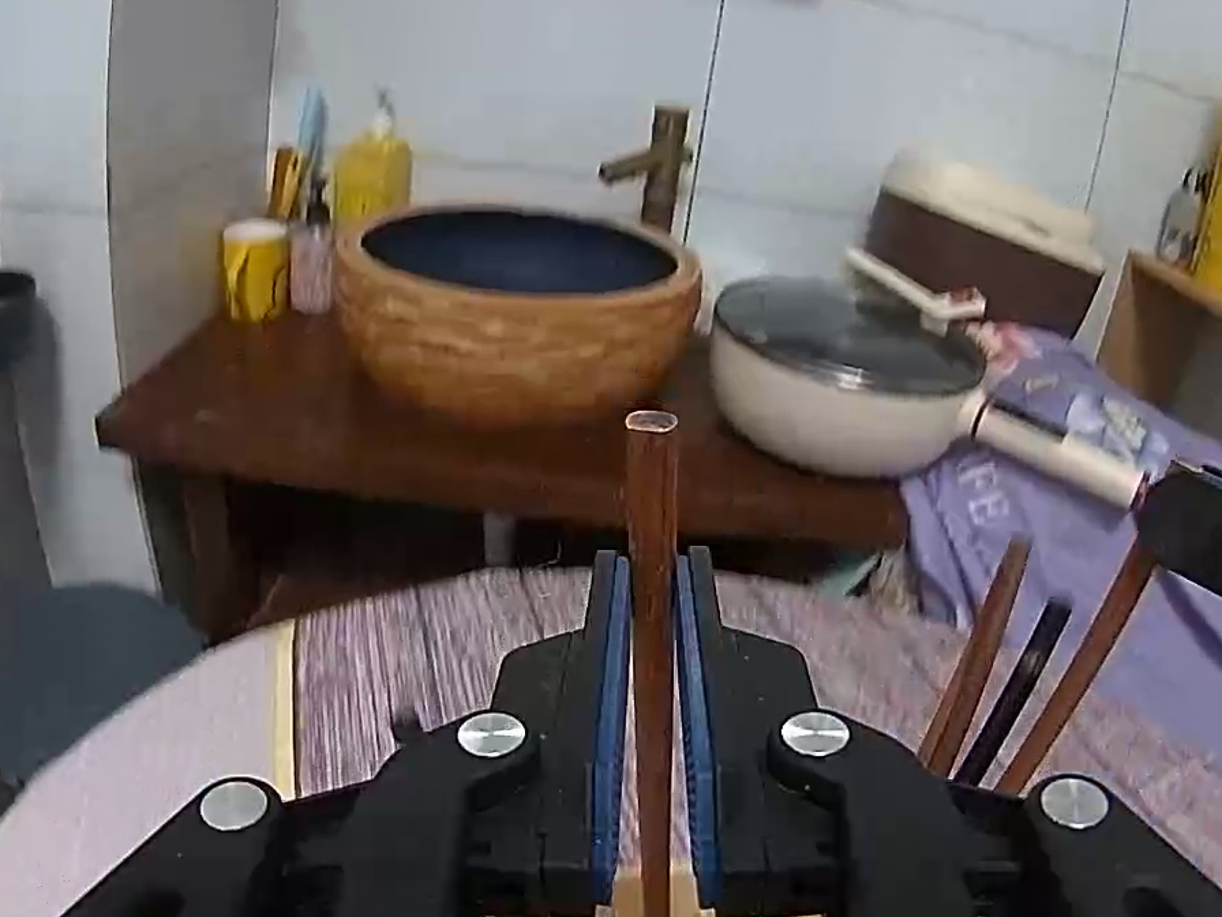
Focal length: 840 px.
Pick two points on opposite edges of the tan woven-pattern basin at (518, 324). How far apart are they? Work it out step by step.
Physical size ≈ 35.2 cm
Opposite edges: (332, 310), (693, 326)
Size in the image = √((693 − 332)² + (326 − 310)²) = 361 px
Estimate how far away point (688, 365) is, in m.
0.982
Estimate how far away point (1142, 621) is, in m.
0.664
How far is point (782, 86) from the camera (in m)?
1.055
